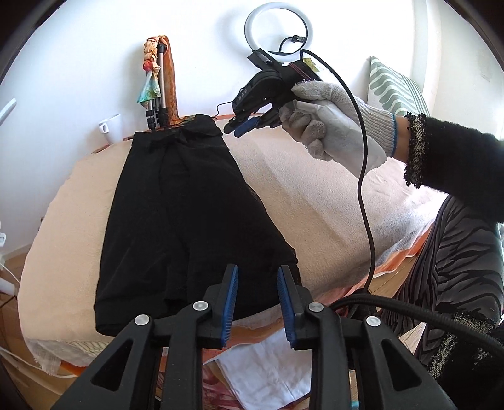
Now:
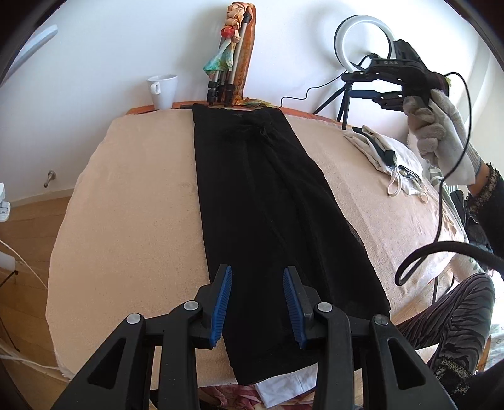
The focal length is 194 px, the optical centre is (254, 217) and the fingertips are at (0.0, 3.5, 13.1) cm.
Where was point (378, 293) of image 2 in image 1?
[276, 249]
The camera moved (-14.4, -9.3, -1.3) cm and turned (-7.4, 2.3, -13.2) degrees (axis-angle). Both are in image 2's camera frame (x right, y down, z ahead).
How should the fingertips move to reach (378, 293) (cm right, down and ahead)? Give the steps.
In image 1: (276, 249)
Lens distortion: too large to triangulate
Estimated depth ≈ 19.6 cm
Right of the camera ≈ 15.8 cm
Down from the camera ≈ 9.6 cm
From the fingertips = (right, down, depth) - fingertips = (15.8, 9.6, 19.6) - (0.0, 3.5, 13.1) = (15.8, 6.1, 6.5) cm
Between the fingers? no
